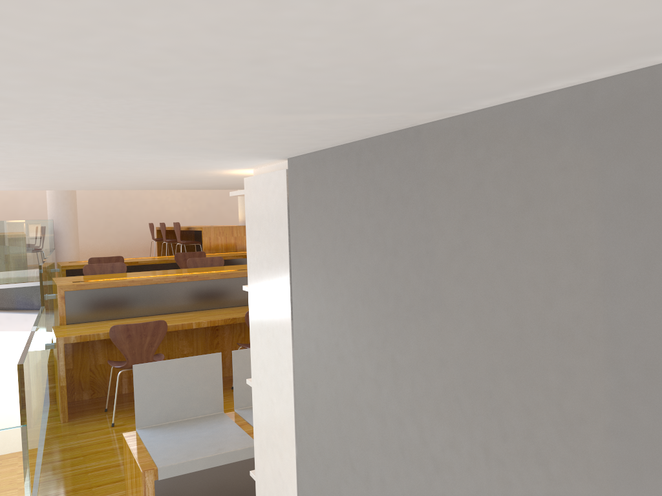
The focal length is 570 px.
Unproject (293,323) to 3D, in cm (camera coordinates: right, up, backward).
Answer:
(-11, -21, -162)

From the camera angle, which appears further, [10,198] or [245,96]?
[10,198]

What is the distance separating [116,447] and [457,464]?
3.07m

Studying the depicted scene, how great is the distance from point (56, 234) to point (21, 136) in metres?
8.64

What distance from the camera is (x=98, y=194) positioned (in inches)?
429

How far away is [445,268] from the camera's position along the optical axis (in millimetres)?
1029

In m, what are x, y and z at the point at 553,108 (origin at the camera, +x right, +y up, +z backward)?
(0.31, 0.20, -0.81)

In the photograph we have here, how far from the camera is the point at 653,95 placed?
0.68m

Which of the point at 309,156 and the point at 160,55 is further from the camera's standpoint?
the point at 309,156

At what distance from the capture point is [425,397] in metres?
1.10

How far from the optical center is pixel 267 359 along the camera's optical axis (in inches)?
71.4

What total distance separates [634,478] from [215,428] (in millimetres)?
2433

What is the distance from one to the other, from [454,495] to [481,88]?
72 cm

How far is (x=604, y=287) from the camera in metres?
0.75

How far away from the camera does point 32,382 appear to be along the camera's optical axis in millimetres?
2993

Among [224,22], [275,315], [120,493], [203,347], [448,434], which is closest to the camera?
[224,22]

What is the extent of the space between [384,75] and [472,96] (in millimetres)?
197

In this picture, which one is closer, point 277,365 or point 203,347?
point 277,365

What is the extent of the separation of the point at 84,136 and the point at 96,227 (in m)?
10.6

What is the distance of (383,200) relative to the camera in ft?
3.91

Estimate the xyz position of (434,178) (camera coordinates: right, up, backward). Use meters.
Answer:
(0.19, 0.13, -1.04)

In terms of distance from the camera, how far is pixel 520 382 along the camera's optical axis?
0.89 m

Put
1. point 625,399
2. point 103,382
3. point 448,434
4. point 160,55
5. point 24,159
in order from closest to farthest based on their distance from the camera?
point 160,55 → point 625,399 → point 448,434 → point 24,159 → point 103,382
